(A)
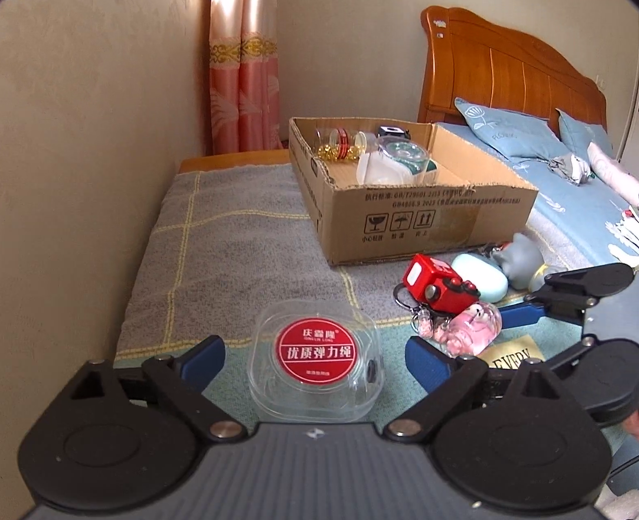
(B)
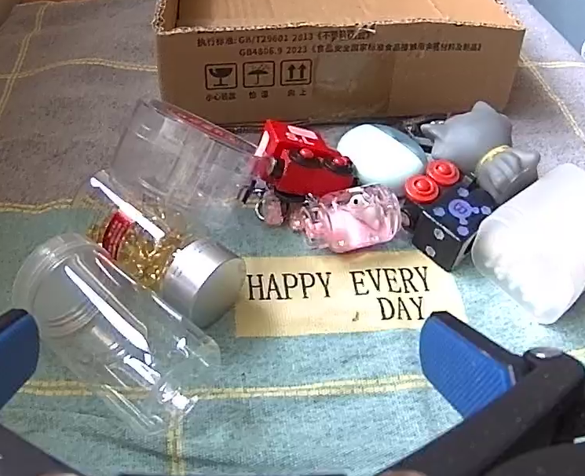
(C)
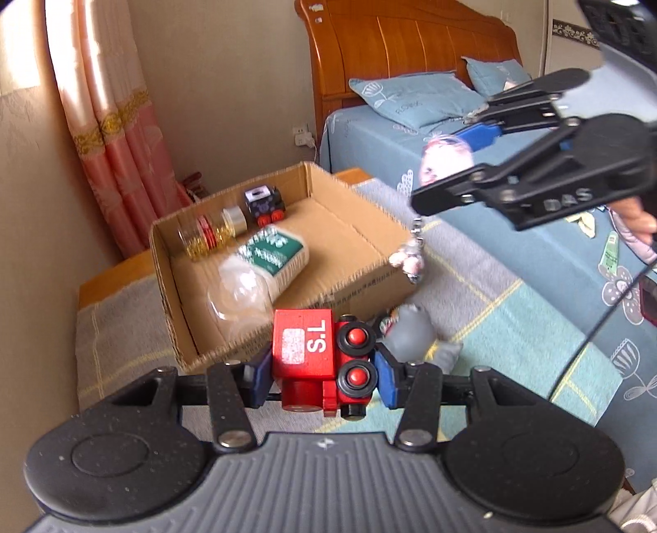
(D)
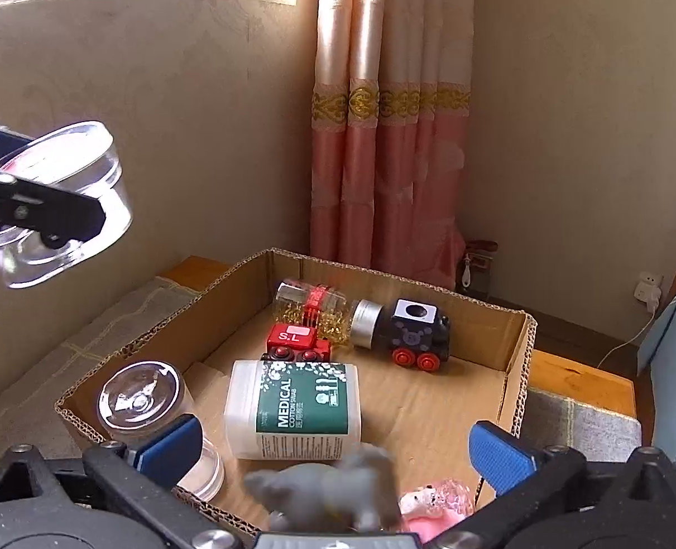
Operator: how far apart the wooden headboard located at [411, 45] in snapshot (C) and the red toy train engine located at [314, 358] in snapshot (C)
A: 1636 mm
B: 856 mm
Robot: A
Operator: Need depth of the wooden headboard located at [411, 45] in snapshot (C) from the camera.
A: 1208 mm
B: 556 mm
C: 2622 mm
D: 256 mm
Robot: A
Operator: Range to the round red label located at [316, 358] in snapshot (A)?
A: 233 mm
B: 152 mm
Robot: B
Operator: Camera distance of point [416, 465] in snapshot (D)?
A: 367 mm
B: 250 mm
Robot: B
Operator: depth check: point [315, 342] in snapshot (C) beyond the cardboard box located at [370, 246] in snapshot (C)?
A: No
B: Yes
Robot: A
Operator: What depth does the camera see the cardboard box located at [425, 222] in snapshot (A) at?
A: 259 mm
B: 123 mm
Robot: A
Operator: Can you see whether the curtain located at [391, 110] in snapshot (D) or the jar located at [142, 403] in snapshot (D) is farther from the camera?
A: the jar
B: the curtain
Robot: B
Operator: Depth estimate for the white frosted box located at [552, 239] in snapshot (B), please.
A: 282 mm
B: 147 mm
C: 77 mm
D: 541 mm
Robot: A
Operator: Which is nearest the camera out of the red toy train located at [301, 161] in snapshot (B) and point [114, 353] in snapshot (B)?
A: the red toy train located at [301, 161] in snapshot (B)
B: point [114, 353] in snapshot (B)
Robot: B
